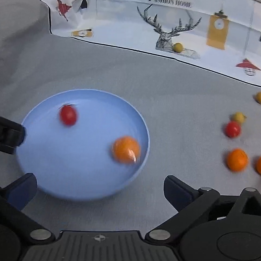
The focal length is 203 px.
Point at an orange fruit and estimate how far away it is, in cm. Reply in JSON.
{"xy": [126, 149], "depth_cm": 27.0}
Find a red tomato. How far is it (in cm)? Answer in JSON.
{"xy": [68, 115], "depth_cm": 31.2}
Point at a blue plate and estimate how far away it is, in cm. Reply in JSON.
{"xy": [59, 177], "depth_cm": 26.7}
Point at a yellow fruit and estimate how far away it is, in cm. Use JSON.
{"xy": [178, 46], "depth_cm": 47.2}
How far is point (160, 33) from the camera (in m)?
0.525
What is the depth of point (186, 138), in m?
0.313
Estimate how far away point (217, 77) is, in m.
0.412
